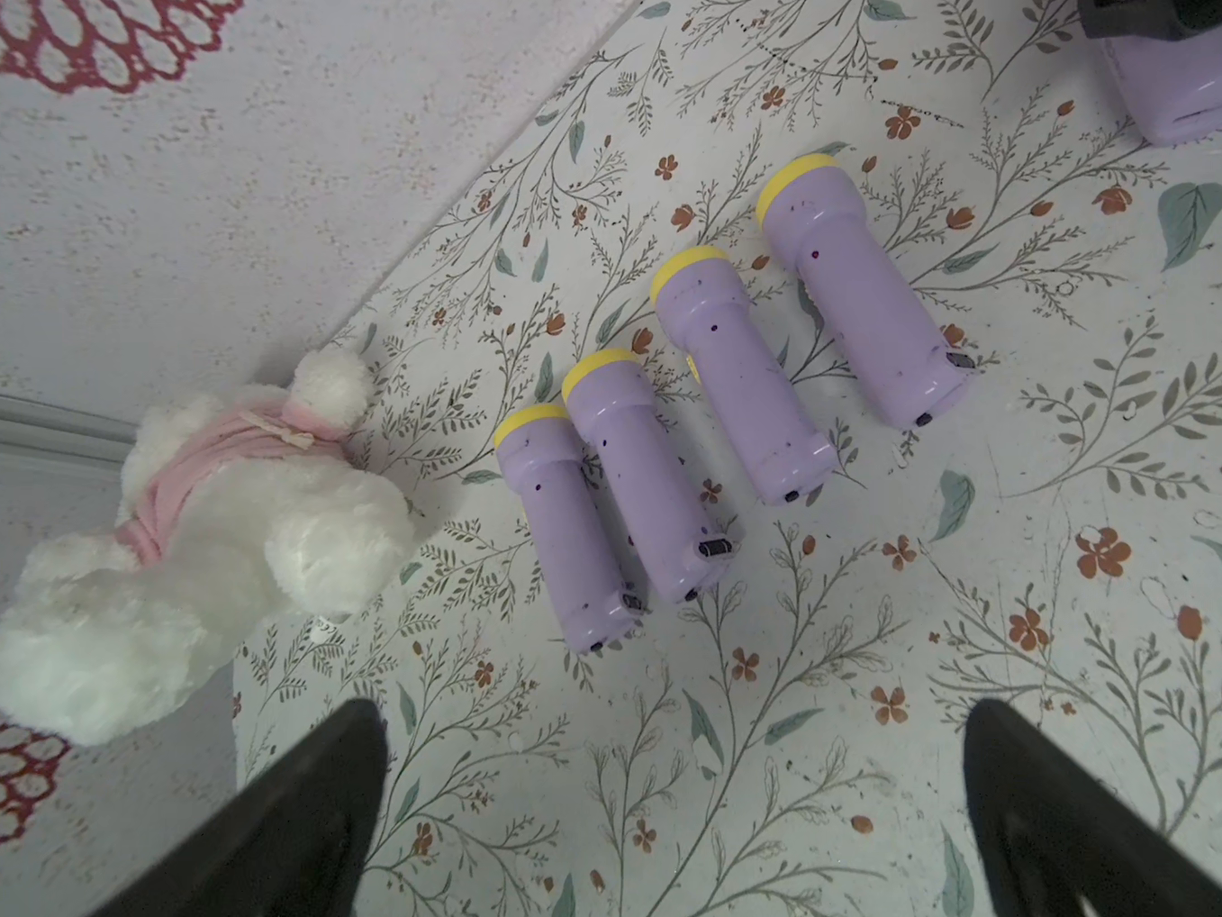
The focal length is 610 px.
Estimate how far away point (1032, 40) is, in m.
0.272
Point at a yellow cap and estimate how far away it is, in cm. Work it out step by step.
Location: (608, 357)
Edges: (562, 385), (629, 352)
Span in the image = sqrt((629 - 562)^2 + (385 - 352)^2) = 75 px
True span ≈ 3.8 cm
Distance from the camera = focal length * true span / span in the image = 610 * 3.8 / 75 = 30.9 cm
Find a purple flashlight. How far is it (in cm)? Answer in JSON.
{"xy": [811, 214], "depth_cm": 26.5}
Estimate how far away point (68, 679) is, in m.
0.263
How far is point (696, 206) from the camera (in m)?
0.356
